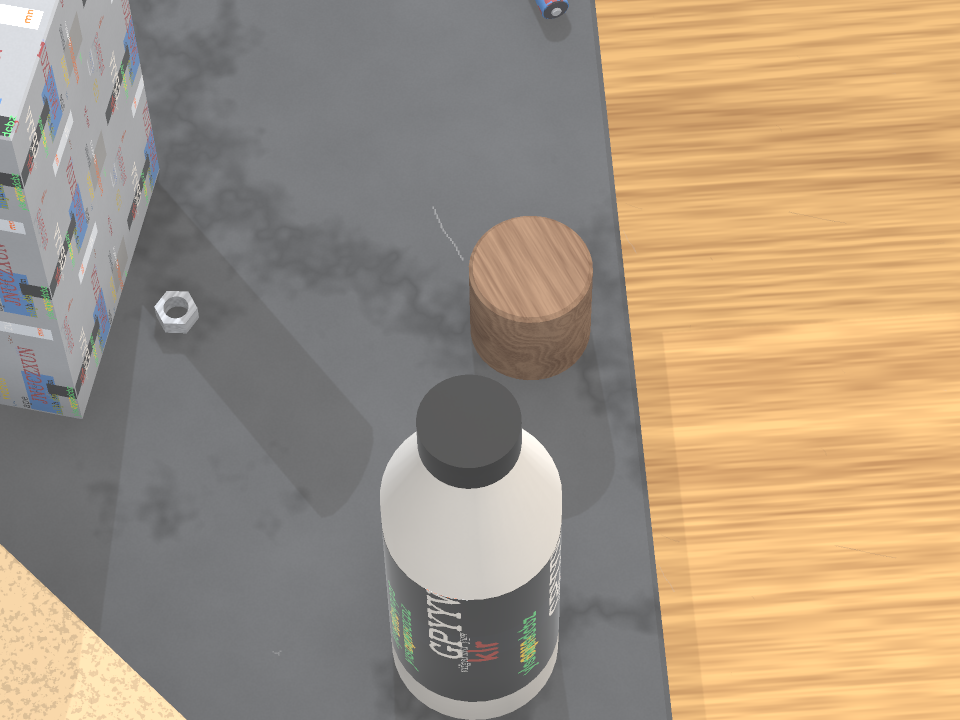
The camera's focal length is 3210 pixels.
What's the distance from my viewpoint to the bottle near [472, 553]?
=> Somewhere near 93.0 cm.
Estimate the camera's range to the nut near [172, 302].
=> Looks like 110.2 cm.
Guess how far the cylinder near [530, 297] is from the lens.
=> It's 105.7 cm away.
